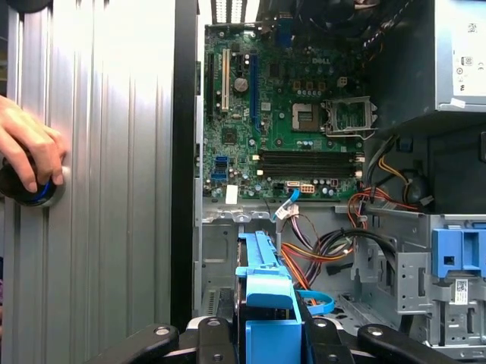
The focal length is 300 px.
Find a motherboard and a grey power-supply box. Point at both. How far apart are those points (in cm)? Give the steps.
Motherboard: pixel (289, 117), depth: about 43.2 cm
Grey power-supply box: pixel (427, 68), depth: about 31.1 cm
Offset across the image: about 12.9 cm
Depth offset = 43.2 - 31.1 = 12.1 cm
Straight-line distance = sqrt(offset across the image^2 + depth offset^2) = sqrt(12.9^2 + 12.1^2) = 17.7 cm
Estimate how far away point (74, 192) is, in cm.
43.1
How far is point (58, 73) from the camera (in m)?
0.431
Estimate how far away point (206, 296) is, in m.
0.401
